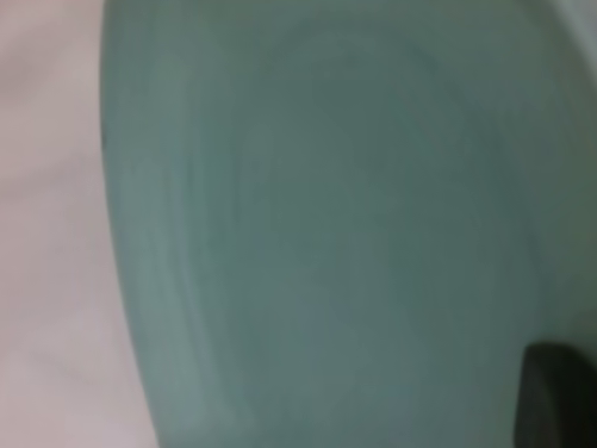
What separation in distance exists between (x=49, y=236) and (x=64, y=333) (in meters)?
0.041

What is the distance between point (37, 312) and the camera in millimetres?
297

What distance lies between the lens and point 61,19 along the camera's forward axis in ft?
1.098

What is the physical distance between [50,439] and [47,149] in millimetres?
121

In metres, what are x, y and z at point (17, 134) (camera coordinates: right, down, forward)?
(-0.121, -0.039, 0.316)

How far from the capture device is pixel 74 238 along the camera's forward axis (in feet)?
1.008

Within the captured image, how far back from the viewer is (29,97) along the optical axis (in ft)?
1.055

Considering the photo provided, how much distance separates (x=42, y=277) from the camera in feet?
0.986

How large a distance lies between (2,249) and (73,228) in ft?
0.094

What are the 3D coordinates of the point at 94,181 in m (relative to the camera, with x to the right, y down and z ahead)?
(-0.088, -0.018, 0.316)

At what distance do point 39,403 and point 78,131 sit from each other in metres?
0.116

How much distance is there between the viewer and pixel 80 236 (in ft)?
1.010

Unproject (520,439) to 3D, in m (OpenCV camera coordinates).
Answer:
(0.038, 0.036, 0.124)

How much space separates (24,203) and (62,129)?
37 millimetres

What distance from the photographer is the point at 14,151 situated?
12.34 inches

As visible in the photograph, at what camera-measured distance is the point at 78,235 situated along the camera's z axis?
0.308 m

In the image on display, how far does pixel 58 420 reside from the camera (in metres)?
0.287

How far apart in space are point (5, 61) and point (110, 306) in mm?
121
